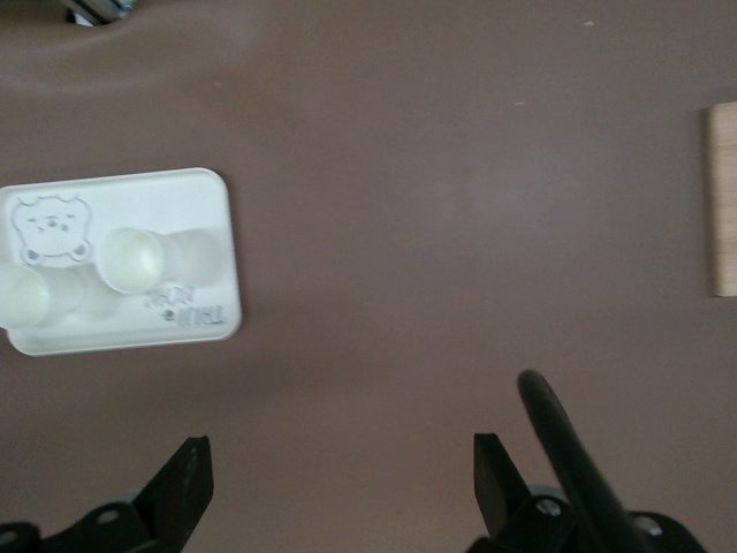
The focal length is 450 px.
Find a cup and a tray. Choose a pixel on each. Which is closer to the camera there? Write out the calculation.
Cup: at (37, 294), depth: about 50.0 cm
Tray: at (54, 224), depth: about 58.1 cm
Comparison: 50.0 < 58.1
Answer: cup
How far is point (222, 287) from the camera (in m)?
0.583
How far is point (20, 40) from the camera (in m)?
0.568
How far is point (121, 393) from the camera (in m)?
0.600
